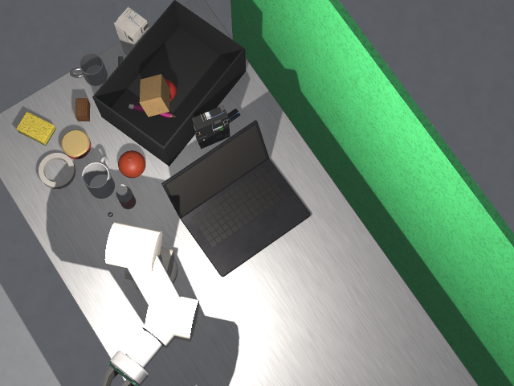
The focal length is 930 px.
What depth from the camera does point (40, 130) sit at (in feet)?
9.119

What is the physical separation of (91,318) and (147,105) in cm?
63.0

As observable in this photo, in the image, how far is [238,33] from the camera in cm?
329.3

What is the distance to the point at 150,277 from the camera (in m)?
2.284

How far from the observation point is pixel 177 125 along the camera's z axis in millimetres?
2815

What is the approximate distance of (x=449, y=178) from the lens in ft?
7.319

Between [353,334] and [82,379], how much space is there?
4.123ft

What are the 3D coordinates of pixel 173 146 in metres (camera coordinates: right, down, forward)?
(-0.240, -0.133, 2.694)

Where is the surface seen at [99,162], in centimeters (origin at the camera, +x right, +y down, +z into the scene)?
(-45.1, -8.7, 268.5)

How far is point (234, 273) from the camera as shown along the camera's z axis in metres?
2.701

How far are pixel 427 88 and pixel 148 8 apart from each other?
1.187m

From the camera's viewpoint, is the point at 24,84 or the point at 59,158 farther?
the point at 24,84

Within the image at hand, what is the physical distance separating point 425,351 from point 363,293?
0.237 metres

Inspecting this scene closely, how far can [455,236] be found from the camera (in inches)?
95.71

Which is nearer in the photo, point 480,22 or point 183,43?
point 183,43

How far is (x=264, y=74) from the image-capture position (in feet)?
10.825

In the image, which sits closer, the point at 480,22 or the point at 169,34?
the point at 169,34
